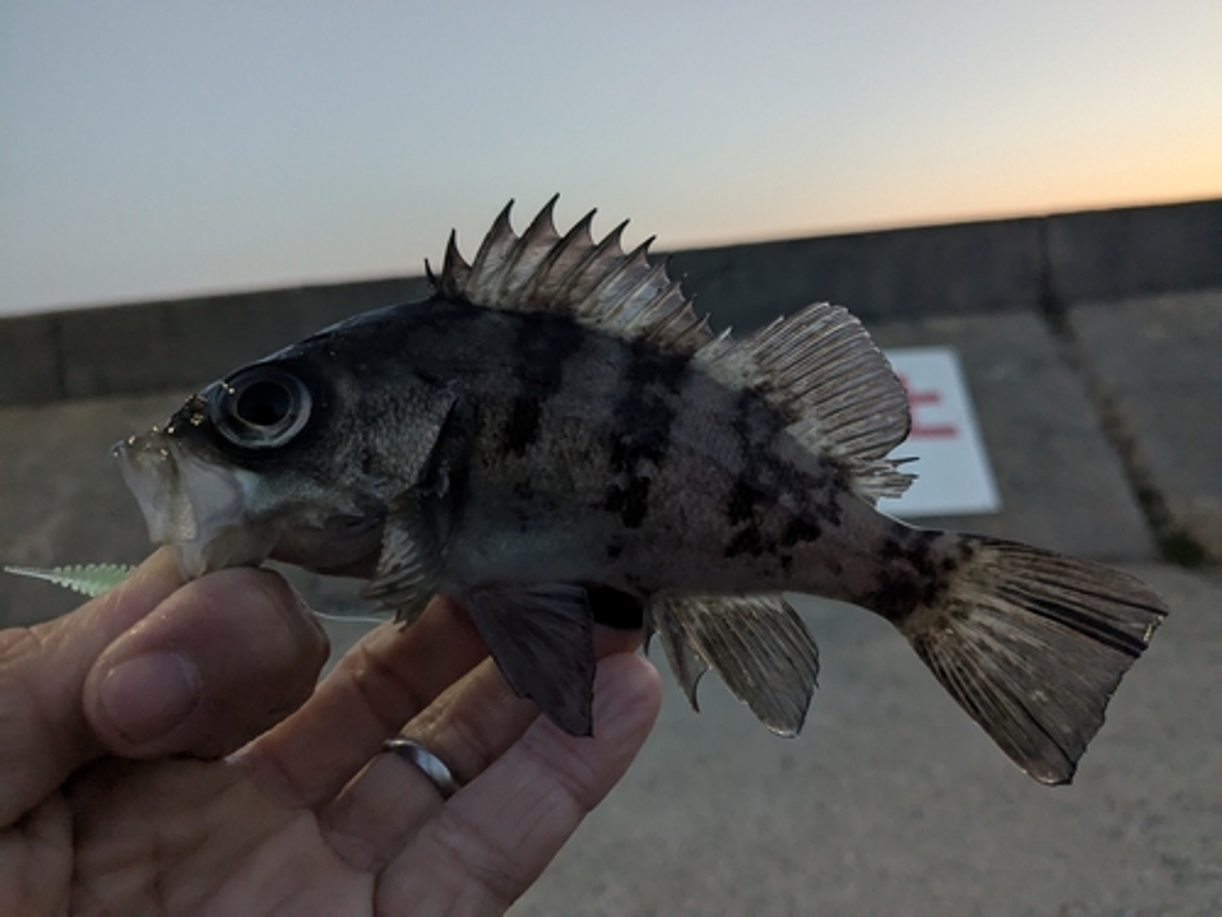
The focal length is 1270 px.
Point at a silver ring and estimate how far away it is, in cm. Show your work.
Location: (424, 764)
Edge pixels: (387, 739), (458, 788)
Span in pixels = √((458 − 387)² + (788 − 739)²) = 86 px
Real span ≈ 1.9 cm
Depth = focal length × real span ÷ span in pixels = 1270 × 1.9 ÷ 86 = 28.1 cm
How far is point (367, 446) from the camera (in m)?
0.226
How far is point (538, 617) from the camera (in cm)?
23.7
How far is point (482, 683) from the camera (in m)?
0.294
